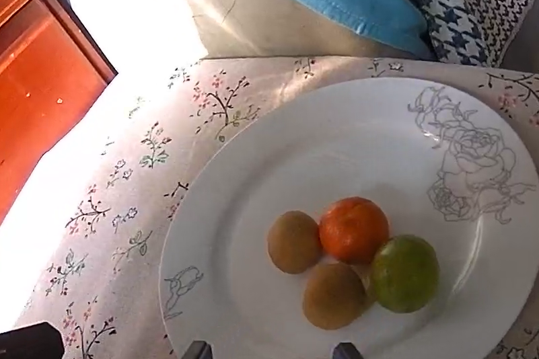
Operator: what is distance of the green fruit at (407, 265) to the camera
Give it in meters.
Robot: 0.196 m
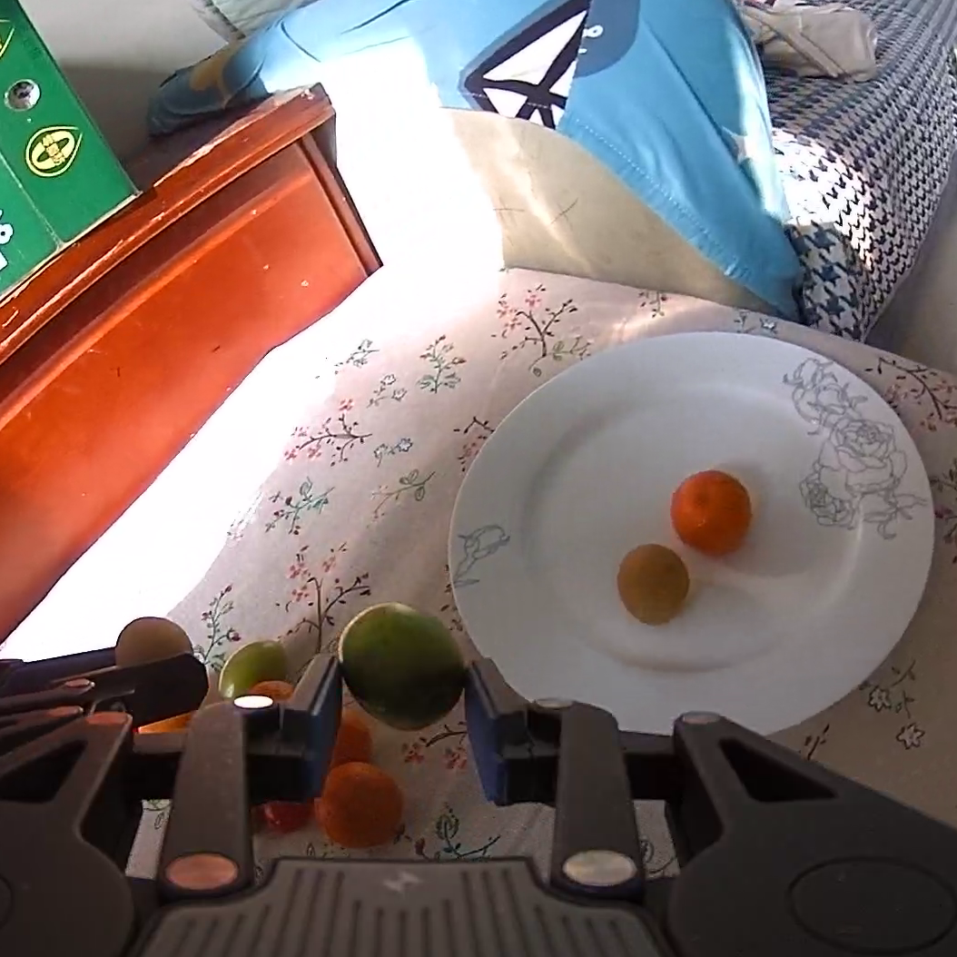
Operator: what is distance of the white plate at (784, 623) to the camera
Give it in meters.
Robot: 0.213 m
